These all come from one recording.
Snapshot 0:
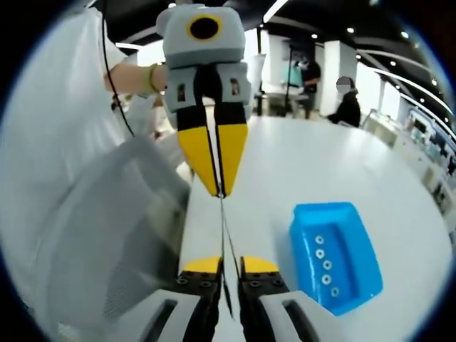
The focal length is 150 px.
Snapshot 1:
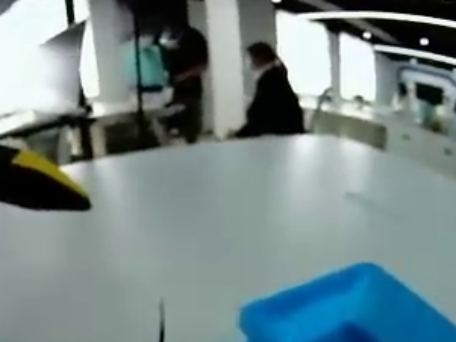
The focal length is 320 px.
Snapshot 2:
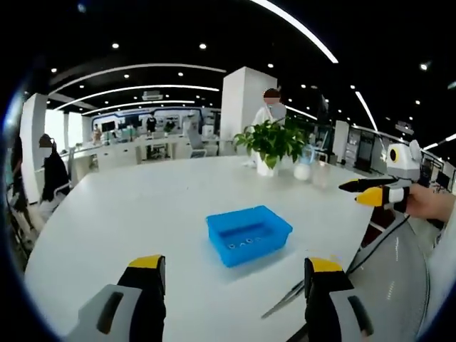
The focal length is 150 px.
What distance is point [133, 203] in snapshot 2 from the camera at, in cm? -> 44.5
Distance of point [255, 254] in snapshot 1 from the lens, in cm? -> 32.2
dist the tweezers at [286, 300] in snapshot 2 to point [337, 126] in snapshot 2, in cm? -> 593.5
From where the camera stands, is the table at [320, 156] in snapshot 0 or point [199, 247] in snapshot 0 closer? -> point [199, 247] in snapshot 0
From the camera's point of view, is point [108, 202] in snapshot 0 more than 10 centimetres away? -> Yep.
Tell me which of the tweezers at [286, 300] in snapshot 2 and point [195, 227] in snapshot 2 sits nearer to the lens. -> tweezers at [286, 300] in snapshot 2
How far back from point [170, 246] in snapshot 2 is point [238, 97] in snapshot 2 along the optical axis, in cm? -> 259.8
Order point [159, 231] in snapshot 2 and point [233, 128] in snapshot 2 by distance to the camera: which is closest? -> point [159, 231] in snapshot 2
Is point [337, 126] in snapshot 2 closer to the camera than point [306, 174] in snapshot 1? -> Nope.
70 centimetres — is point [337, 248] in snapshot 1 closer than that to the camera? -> Yep.
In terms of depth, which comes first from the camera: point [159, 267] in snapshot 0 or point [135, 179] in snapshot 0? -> point [159, 267] in snapshot 0
